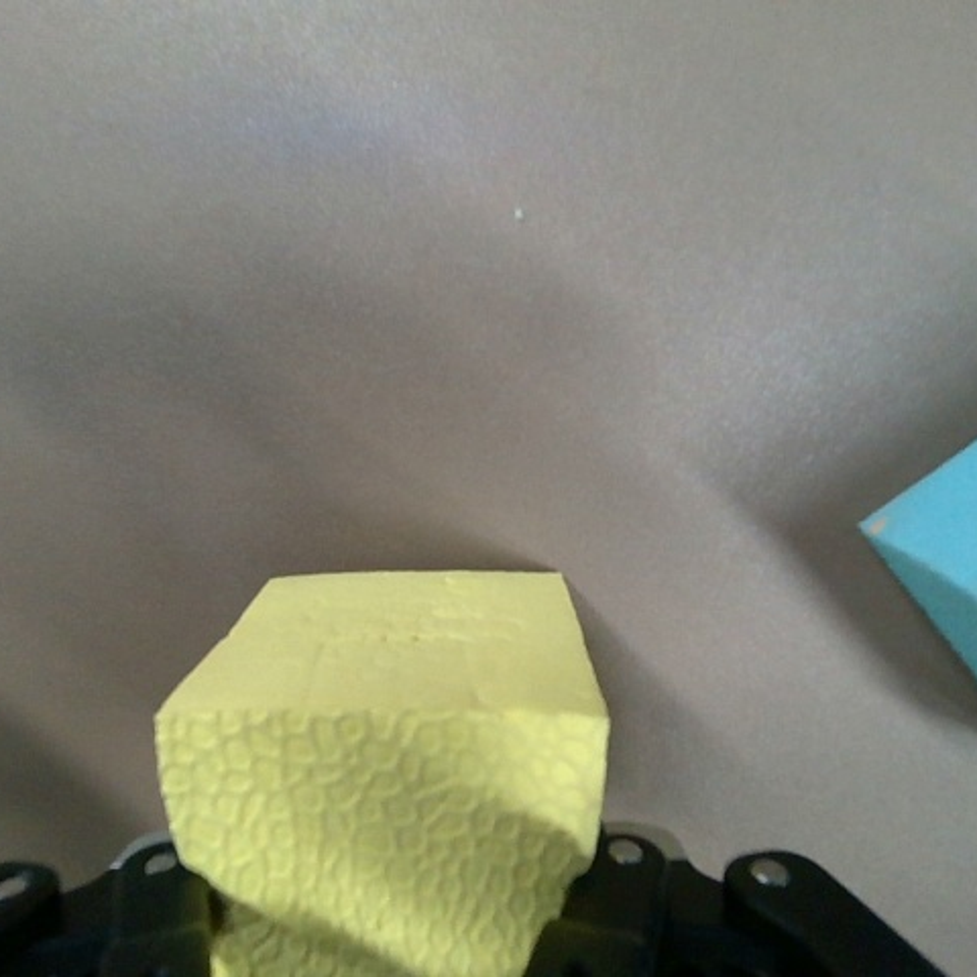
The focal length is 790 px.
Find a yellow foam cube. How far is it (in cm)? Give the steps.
Position in the image: (383, 754)
Edges: (159, 774), (603, 774)
Size in the image = 603 - 159 = 444 px
True size ≈ 5.8 cm
Depth = focal length · true size / size in the image = 790 · 5.8 / 444 = 10.3 cm
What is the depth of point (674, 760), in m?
0.162
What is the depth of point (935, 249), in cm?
14.1
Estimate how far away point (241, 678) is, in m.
0.110
